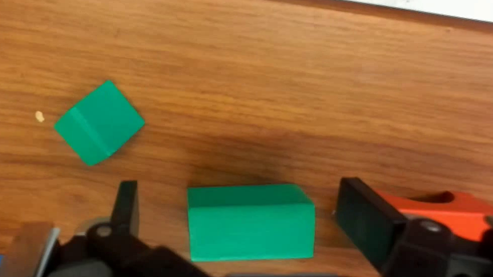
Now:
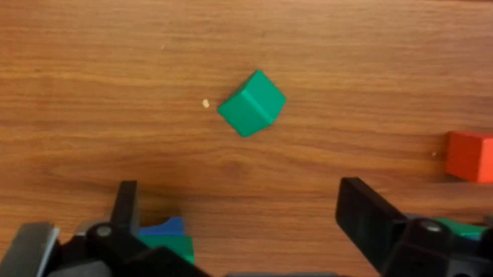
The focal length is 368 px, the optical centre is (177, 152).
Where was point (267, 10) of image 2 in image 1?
[124, 1]
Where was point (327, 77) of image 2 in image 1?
[200, 99]
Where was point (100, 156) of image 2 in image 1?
out of view
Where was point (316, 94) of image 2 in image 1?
[185, 120]
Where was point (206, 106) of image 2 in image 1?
[40, 120]
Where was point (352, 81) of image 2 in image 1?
[234, 108]
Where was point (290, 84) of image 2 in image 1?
[151, 103]
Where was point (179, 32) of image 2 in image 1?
[4, 17]
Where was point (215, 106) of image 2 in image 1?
[52, 121]
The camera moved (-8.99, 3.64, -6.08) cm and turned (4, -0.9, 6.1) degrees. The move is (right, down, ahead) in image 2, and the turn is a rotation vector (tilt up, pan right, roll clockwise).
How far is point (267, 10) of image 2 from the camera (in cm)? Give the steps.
In image 1: (124, 1)
Lens distortion: small
Without the rotation = (124, 1) rotated by (-4, 0.9, -6.1) degrees = (117, 36)
Shift in x = 117 - 267 = -150 px
Pixels from centre = 117 - 177 = -60 px
Depth = (focal length * move right - pixels from centre * move ahead) / shift = (368 * (-8.99) - (-60) * (-6.08)) / (-150) = (-3308.32 - 364.8) / (-150) = -3673.12 / (-150) = 24.5 cm
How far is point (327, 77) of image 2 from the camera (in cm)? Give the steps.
In image 1: (200, 99)
Lens distortion: small
Without the rotation = (200, 99) rotated by (-4, 0.9, -6.1) degrees = (201, 122)
Shift in x = 201 - 327 = -126 px
Pixels from centre = 201 - 177 = 24 px
Depth = (focal length * move right - pixels from centre * move ahead) / shift = (368 * (-8.99) - 24 * (-6.08)) / (-126) = (-3308.32 - (-145.92)) / (-126) = -3162.4 / (-126) = 25.1 cm
